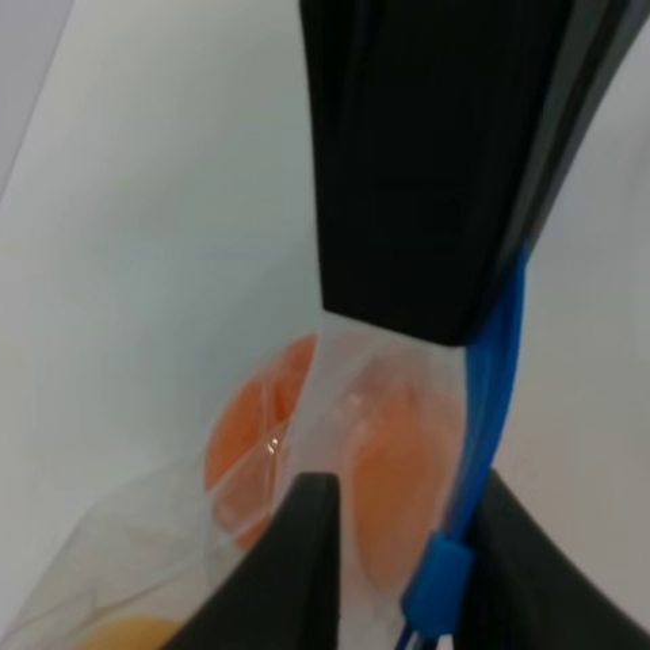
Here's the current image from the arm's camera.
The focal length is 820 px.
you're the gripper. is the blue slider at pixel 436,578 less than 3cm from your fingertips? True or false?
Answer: true
